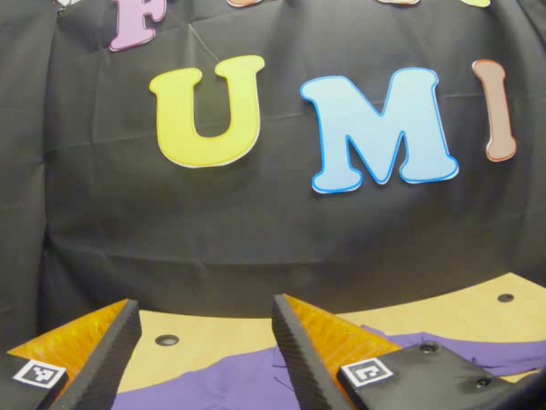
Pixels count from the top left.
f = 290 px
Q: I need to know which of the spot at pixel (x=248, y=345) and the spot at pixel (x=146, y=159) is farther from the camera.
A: spot at pixel (x=146, y=159)
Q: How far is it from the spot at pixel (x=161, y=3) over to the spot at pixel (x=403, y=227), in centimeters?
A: 120.9
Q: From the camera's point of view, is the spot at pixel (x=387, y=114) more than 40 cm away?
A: yes
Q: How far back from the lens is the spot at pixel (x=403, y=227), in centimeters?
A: 70.9
